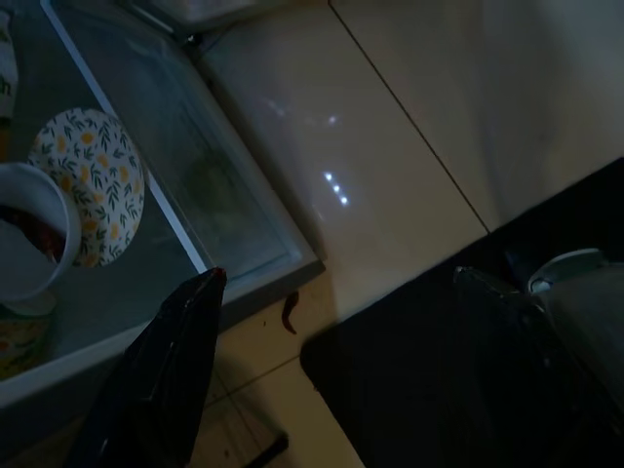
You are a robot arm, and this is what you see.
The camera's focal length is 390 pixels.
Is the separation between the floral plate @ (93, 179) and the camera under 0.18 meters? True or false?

false

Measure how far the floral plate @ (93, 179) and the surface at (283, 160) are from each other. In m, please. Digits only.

0.341

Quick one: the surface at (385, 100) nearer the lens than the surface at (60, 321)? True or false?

false

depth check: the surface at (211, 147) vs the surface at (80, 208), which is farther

surface at (211, 147)

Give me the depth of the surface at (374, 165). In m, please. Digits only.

0.672

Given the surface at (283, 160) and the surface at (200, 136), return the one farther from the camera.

surface at (283, 160)

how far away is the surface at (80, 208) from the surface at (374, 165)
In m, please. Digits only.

0.449

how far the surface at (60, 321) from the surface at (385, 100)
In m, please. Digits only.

0.584

